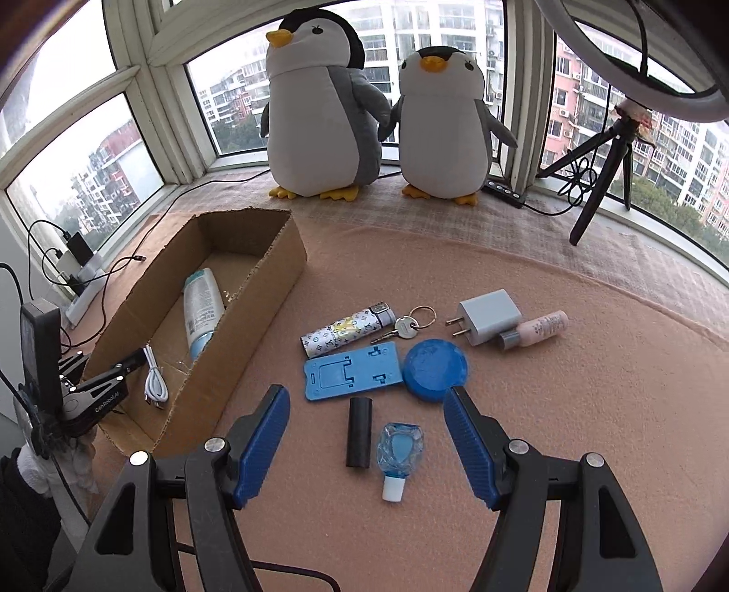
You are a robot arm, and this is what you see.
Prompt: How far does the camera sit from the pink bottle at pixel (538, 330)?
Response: 20.4 cm.

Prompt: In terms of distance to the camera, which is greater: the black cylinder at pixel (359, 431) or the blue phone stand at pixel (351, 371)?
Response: The blue phone stand.

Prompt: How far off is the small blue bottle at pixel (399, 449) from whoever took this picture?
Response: 17.3 cm.

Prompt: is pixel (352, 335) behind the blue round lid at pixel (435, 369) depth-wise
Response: Yes.

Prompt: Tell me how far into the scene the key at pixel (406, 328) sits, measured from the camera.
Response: 24.0 cm.

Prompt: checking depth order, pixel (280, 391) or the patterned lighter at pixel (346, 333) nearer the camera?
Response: Pixel (280, 391).

